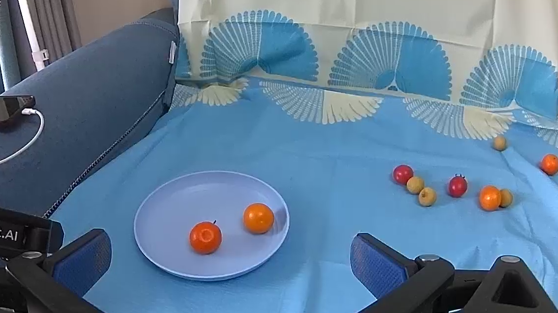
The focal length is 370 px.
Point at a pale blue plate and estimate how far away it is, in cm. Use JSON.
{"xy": [181, 192], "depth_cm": 50.9}
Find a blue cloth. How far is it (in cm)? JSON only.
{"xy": [285, 138], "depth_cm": 62.7}
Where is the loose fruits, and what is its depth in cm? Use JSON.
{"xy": [455, 185], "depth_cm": 45.9}
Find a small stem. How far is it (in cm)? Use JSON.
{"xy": [214, 222], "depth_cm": 46.5}
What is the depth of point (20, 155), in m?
0.407
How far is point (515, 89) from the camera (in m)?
0.606
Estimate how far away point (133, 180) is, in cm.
54.6
